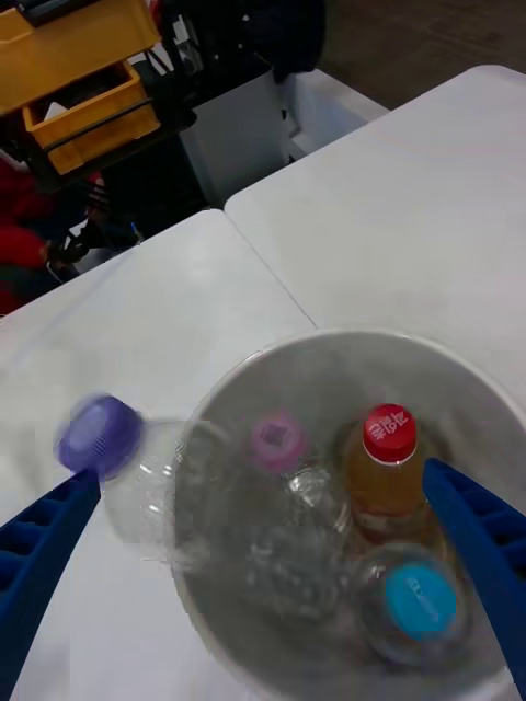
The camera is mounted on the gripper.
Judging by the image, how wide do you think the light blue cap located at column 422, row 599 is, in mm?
32 millimetres

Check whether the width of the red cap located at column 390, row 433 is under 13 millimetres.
no

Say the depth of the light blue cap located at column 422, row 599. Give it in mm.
203 millimetres

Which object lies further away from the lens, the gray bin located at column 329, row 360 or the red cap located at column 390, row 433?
the gray bin

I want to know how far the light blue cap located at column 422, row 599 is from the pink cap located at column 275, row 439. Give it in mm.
113 millimetres

